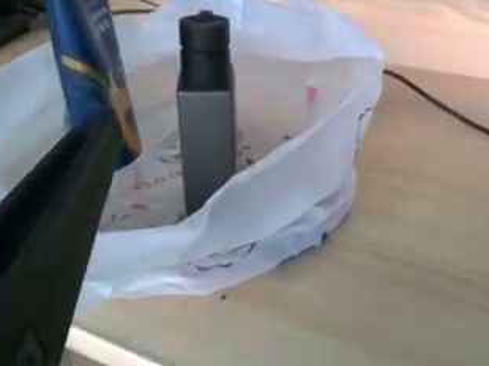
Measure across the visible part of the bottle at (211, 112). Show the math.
Physical span ≈ 2.7 cm
Edges: (177, 114), (234, 111)
Span in pixels = √((234 − 177)² + (114 − 111)²) = 57 px
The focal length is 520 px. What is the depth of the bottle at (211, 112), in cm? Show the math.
Depth = focal length × physical span ÷ span in pixels = 520 × 2.7 ÷ 57 = 24.6 cm
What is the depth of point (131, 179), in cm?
33.8
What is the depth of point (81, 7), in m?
0.261
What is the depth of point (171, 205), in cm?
32.1
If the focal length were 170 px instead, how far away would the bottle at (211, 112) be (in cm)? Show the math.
Depth = focal length × physical span ÷ span in pixels = 170 × 2.7 ÷ 57 = 8.1 cm
